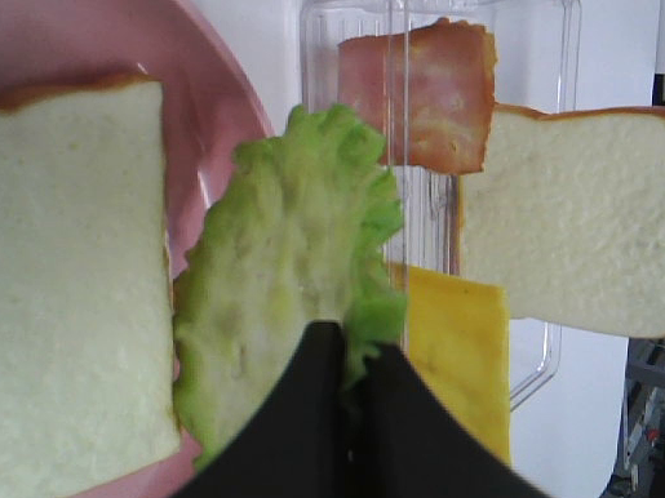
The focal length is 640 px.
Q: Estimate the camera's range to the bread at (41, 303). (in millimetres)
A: 148
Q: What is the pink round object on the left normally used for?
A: It is normally used for holding or serving food.
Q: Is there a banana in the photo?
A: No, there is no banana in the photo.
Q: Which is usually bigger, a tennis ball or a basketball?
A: A basketball is usually bigger than a tennis ball.
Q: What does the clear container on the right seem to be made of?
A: It seems to be made of transparent plastic.
